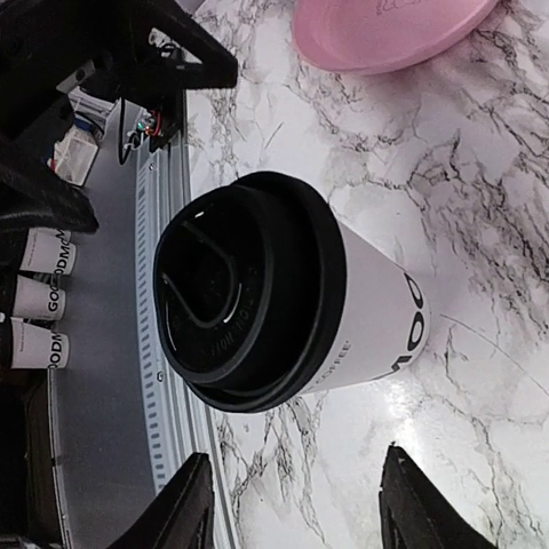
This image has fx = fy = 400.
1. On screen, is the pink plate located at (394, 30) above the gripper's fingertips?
Yes
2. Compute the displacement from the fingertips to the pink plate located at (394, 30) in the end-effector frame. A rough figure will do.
8 cm to the right, 14 cm up, 25 cm forward
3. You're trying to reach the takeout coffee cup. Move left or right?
Right
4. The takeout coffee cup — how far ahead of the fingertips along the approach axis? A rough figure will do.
~6 cm
